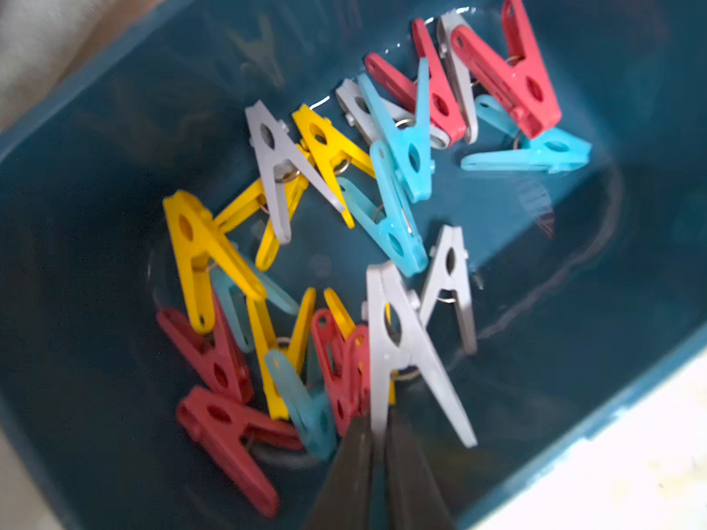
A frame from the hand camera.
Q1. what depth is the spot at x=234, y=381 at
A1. 0.14 meters

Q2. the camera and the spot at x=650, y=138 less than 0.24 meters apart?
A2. yes

